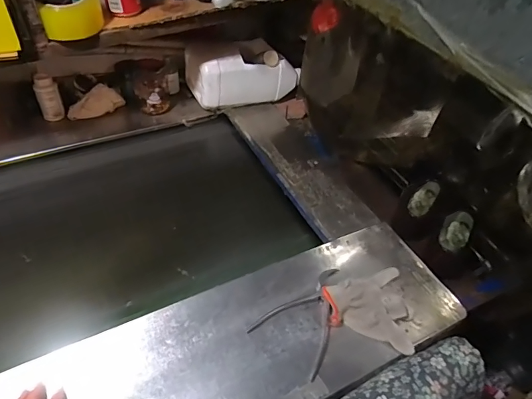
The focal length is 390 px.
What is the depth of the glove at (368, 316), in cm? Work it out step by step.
Endpoints: (387, 267), (407, 355)
True span ≈ 14.6 cm
Apparent span = √((407 - 387)² + (355 - 267)²) = 90 px
Depth = focal length · true span / apparent span = 390 · 14.6 / 90 = 63.3 cm
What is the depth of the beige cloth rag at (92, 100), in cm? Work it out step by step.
Endpoints: (72, 120), (111, 87)
True span ≈ 12.6 cm
Apparent span = √((111 - 72)² + (120 - 87)²) = 51 px
Depth = focal length · true span / apparent span = 390 · 12.6 / 51 = 96.4 cm
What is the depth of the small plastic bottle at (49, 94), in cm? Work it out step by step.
Endpoints: (40, 72), (56, 121)
True span ≈ 11.9 cm
Apparent span = √((56 - 40)² + (121 - 72)²) = 52 px
Depth = focal length · true span / apparent span = 390 · 11.9 / 52 = 89.2 cm
